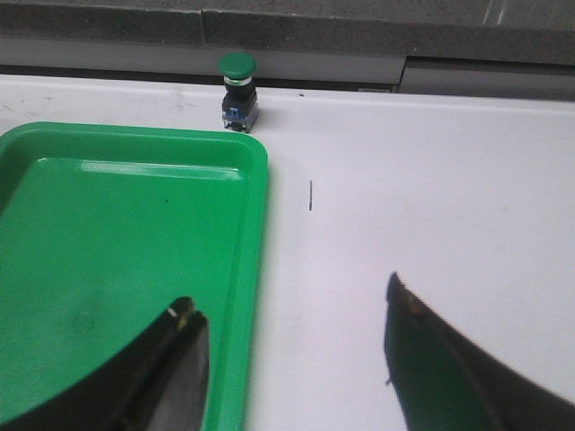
For the point at <525, 306> versus the point at <402, 124>, the deeper object is the point at <402, 124>.
From the camera's viewpoint, the farther of the point at <296, 338> and the point at <113, 206> is the point at <113, 206>.
In this image, the depth of the point at <502, 245> is roughly 0.401 m.
The z-distance from the camera to the point at <17, 406> is 0.305 m.
